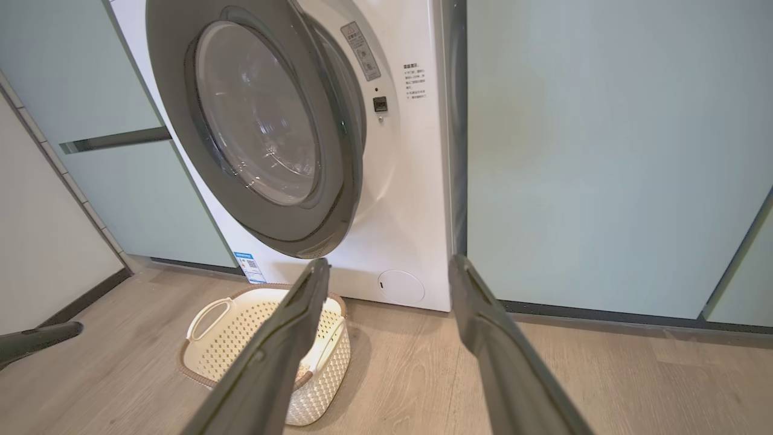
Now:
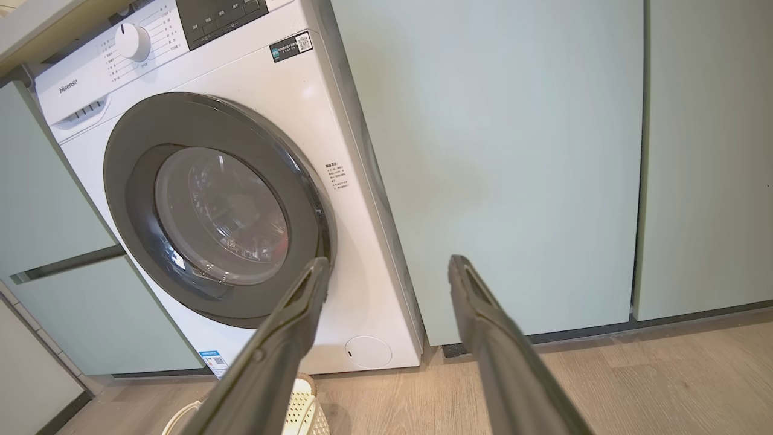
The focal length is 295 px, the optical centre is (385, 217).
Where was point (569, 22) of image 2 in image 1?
out of view
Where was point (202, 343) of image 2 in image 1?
[237, 244]
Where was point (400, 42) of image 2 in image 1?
out of view
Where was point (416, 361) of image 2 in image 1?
[448, 307]
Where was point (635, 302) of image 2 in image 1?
[711, 302]
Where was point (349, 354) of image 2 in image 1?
[380, 285]
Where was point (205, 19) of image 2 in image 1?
out of view
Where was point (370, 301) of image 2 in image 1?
[415, 236]
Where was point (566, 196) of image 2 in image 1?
[688, 161]
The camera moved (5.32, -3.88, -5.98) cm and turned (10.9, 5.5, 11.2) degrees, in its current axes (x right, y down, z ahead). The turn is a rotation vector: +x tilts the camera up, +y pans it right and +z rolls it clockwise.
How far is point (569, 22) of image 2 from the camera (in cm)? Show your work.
In image 1: out of view, so can't triangulate
Estimated depth ≈ 40.1 cm
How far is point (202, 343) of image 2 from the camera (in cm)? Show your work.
In image 1: (237, 244)
Lens distortion: small
Without the rotation = (237, 244) rotated by (-10.9, -5.5, -11.2) degrees = (206, 340)
Shift in x = 206 − 202 = 4 px, too small to triangulate
Estimated depth ≈ 78.0 cm
